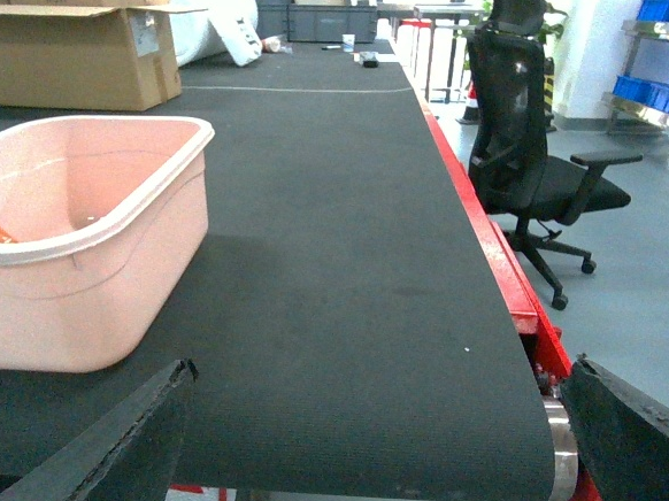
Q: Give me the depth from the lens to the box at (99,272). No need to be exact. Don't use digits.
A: thirty-four centimetres
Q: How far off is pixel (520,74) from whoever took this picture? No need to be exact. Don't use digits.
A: one hundred forty-seven centimetres
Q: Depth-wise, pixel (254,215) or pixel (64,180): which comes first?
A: pixel (64,180)
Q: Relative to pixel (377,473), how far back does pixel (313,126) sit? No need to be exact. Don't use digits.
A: seventy-seven centimetres
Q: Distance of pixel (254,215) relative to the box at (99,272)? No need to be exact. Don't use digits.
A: thirty-six centimetres
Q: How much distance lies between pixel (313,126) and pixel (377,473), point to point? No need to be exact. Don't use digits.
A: ninety-one centimetres
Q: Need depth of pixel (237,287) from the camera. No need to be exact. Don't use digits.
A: fifty-one centimetres
